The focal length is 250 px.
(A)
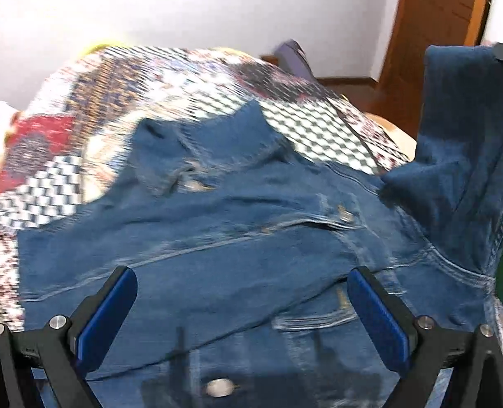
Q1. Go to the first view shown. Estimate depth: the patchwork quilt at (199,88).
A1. 418 mm

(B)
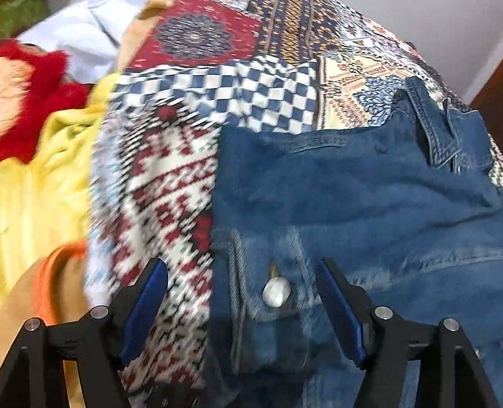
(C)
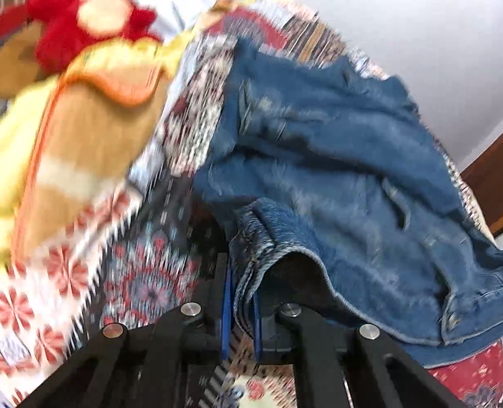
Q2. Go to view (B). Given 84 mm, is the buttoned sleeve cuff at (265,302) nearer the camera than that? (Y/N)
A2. N

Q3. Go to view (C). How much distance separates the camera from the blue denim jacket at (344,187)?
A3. 282 mm

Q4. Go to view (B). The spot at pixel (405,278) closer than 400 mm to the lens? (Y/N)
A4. Y

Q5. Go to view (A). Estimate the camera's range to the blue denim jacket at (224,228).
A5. 252 mm

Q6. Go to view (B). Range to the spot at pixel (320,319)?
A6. 153 mm

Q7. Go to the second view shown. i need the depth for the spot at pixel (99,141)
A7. 172 mm

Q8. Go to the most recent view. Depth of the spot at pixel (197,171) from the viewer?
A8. 262 mm

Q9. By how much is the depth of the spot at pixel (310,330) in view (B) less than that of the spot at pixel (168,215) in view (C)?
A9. 72 mm

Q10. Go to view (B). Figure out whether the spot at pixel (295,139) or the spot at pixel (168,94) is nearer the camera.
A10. the spot at pixel (168,94)

